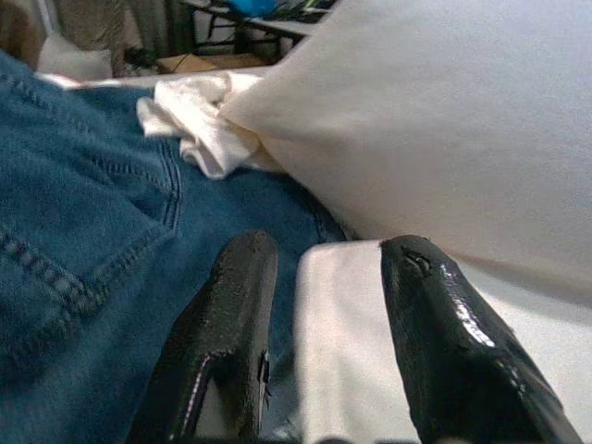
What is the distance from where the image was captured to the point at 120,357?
162 mm

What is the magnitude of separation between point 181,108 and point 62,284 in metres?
0.209

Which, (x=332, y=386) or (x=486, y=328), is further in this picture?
(x=332, y=386)

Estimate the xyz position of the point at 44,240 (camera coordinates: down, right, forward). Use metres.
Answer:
(0.007, -0.114, 0.168)

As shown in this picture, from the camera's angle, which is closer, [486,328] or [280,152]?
[486,328]

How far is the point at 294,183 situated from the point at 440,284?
9.42 inches

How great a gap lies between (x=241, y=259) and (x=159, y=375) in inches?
1.11

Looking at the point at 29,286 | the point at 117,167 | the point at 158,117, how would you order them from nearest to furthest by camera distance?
the point at 29,286
the point at 117,167
the point at 158,117

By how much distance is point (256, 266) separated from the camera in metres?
0.079

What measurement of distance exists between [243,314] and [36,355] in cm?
12.9

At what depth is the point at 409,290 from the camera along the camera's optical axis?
0.078 meters

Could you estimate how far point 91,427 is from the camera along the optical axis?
0.141 metres

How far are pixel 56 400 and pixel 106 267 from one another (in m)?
0.059

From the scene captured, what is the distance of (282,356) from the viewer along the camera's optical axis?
0.565ft

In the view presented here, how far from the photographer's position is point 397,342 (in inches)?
3.31

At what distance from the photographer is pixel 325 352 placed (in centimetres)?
17.2

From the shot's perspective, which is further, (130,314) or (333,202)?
(333,202)

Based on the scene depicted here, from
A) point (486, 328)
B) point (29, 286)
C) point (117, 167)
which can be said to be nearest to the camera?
point (486, 328)

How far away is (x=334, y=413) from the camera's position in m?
0.156

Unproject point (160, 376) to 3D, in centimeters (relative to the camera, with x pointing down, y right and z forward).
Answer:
(2.4, -2.2, 6.0)

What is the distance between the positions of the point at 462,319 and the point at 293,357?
0.395 ft

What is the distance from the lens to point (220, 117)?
12.81 inches

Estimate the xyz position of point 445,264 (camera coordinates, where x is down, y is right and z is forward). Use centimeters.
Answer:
(0.8, 3.1, 7.7)
